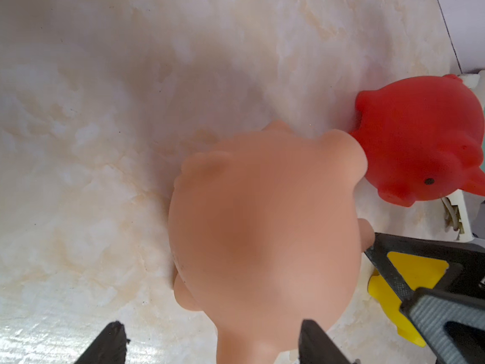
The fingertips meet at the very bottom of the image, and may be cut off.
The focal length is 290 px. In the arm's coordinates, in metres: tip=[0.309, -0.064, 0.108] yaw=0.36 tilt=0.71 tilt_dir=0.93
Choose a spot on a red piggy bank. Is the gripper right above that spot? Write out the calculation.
Red piggy bank: pixel (415, 141)
Where the gripper would land: (116, 253)
Error right in the image ~ 0.240 m
Error up in the image ~ 0.062 m
Image right, in the arm's axes = (cos(yaw), sin(yaw)) = (cos(0.36), sin(0.36)) = (0.936, 0.352)
Image up, in the arm's axes = (-sin(yaw), cos(yaw)) = (-0.352, 0.936)
Move = error right * image right + error up * image up = 0.240 * (0.936, 0.352) + 0.062 * (-0.352, 0.936) = (0.203, 0.143) m
Goal = tip + move = (0.309, -0.064) + (0.203, 0.143) = (0.512, 0.079) m
Distance to move = sqrt(0.203**2 + 0.143**2) = 0.248 m
Lined up (within 0.02 m)? 0.248 >= 0.02, so no
